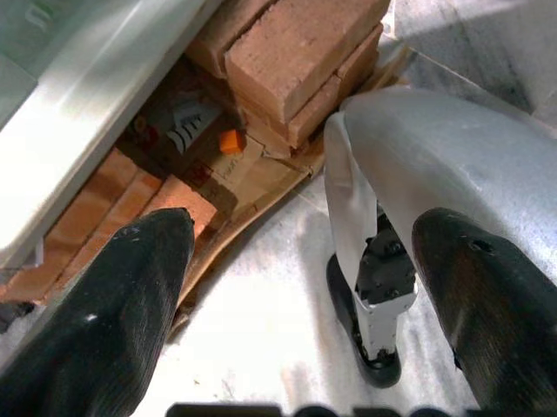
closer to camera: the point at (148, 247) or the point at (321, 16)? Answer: point at (148, 247)
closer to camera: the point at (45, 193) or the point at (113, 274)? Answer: point at (113, 274)
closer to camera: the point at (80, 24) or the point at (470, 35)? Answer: point at (80, 24)
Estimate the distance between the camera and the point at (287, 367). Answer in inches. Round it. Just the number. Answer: 21
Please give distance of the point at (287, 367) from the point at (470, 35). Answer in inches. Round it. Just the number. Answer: 25
